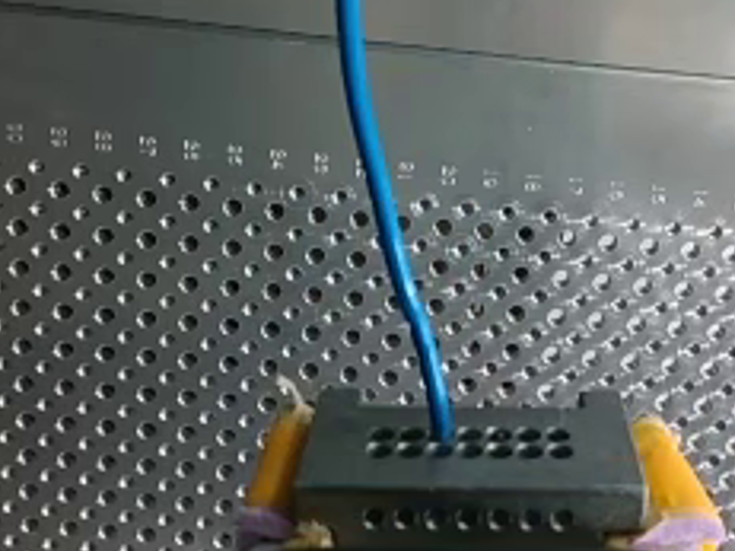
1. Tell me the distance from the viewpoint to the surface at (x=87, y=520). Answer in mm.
Roughly 516 mm.
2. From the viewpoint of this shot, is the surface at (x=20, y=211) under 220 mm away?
No.
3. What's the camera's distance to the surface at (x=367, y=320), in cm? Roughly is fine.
Roughly 47 cm.
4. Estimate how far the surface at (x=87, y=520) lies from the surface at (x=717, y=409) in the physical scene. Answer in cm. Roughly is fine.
Roughly 33 cm.
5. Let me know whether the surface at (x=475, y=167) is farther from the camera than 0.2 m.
Yes.
